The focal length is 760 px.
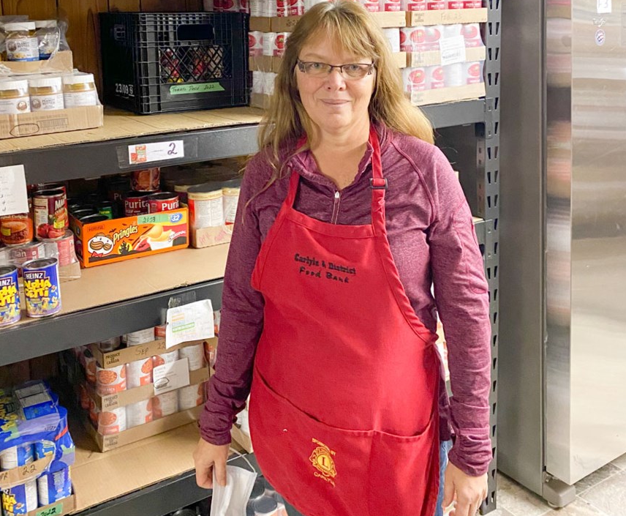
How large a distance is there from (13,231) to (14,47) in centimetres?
42

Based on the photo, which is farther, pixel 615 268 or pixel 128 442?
pixel 615 268

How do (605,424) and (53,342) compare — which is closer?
(53,342)

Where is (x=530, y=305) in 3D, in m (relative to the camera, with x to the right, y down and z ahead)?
(0.71, 0.16, 2.51)

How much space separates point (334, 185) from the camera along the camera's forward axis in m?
1.41

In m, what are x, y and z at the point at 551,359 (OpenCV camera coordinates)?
(0.78, 0.33, 2.51)

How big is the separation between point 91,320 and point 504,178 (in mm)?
1440

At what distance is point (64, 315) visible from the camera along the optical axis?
1.63 meters

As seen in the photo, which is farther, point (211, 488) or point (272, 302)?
point (211, 488)

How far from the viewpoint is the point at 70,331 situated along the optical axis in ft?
5.36

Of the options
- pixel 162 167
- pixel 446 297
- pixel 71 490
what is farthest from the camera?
pixel 162 167

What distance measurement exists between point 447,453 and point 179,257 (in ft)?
2.85

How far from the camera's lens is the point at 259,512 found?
7.04 ft

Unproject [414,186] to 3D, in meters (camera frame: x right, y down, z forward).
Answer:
(0.18, -0.13, 1.36)

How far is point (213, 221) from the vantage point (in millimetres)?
2081

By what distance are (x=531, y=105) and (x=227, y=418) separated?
137cm

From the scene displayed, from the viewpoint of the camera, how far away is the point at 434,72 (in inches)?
80.8

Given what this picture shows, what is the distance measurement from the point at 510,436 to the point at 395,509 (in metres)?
1.41

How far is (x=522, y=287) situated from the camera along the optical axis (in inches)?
99.2

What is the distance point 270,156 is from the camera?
1.48 meters

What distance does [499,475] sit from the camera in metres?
2.83

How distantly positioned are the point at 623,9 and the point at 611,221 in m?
0.64

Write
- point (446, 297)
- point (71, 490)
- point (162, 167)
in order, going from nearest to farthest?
1. point (446, 297)
2. point (71, 490)
3. point (162, 167)
